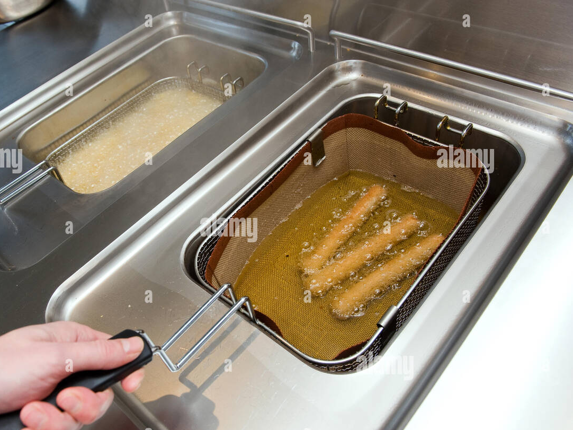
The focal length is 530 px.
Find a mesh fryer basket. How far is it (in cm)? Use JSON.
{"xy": [306, 178], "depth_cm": 53.7}
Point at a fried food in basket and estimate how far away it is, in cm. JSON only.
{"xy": [361, 255], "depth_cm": 49.9}
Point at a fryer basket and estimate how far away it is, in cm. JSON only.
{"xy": [407, 299], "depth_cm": 39.9}
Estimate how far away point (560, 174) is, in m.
0.444
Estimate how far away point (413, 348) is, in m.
0.379
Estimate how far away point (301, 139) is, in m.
0.520
